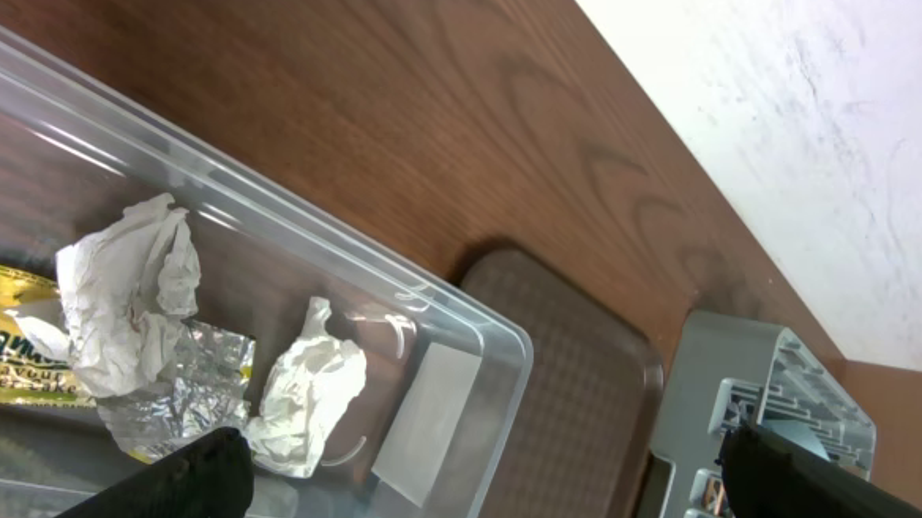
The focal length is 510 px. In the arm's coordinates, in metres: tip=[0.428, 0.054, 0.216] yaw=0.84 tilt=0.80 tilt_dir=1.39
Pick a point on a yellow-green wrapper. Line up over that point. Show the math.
Yellow-green wrapper: at (18, 378)
Going straight down, the gripper lands at: (200, 315)
Offset right in the image ≈ -0.068 m
Offset up in the image ≈ -0.021 m
Image right, in the arm's axes = (cos(yaw), sin(yaw)) = (cos(0.84), sin(0.84)) = (0.667, 0.745)
Image up, in the arm's axes = (-sin(yaw), cos(yaw)) = (-0.745, 0.667)
Move = offset right × image right + offset up × image up = -0.068 × (0.667, 0.745) + (-0.021) × (-0.745, 0.667) = (-0.030, -0.065) m
Goal = tip + move = (0.428, 0.054) + (-0.030, -0.065) = (0.398, -0.011) m
Length of the move = √((-0.030)² + (-0.065)²) = 0.072 m
Lined up already (within 0.02 m)? 0.072 ≥ 0.02, so no
